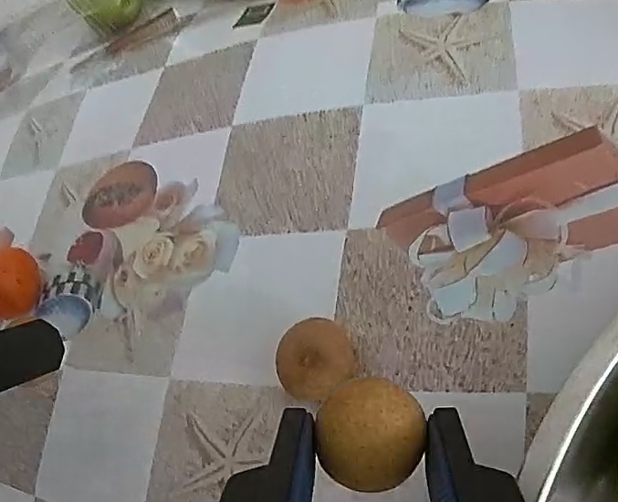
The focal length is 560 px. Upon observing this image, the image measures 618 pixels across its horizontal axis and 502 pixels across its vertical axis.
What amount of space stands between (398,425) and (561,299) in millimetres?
86

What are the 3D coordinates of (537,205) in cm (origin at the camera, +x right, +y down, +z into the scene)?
(8.0, -1.7, 18.6)

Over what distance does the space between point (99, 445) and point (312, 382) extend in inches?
4.21

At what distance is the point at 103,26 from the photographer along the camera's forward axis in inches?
15.29

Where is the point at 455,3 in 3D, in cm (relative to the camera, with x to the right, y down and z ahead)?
(7.0, -12.4, 25.3)

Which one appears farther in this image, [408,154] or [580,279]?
[408,154]

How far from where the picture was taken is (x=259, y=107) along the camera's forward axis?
0.875 ft

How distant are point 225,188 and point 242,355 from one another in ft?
0.272

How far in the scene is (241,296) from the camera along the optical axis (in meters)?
0.219

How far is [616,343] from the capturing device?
0.123m

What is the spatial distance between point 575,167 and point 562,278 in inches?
1.78

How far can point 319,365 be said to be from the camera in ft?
0.556

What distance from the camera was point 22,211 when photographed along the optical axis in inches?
12.70

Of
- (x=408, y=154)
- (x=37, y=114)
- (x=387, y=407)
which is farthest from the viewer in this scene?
(x=37, y=114)

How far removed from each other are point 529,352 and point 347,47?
0.571 feet

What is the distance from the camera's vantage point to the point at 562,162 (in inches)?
7.43

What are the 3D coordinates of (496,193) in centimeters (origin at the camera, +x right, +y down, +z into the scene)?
(6.7, -2.2, 19.5)

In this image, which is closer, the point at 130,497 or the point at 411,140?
the point at 130,497

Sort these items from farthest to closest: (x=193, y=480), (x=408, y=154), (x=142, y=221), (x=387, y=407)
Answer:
(x=142, y=221) > (x=408, y=154) > (x=193, y=480) > (x=387, y=407)

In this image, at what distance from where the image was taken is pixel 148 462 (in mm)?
200

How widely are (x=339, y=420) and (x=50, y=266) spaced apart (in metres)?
0.226

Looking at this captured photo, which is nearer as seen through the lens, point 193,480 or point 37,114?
point 193,480

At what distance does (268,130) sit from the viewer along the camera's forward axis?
0.840 ft
